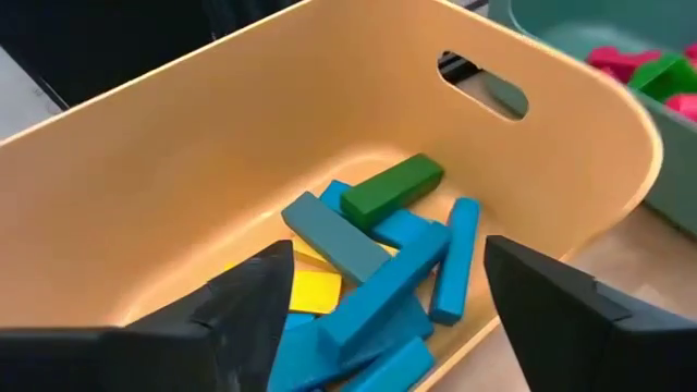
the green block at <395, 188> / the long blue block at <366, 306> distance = 86 mm
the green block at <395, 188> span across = 28 mm
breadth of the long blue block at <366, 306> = 21 mm
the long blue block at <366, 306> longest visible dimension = 95 mm
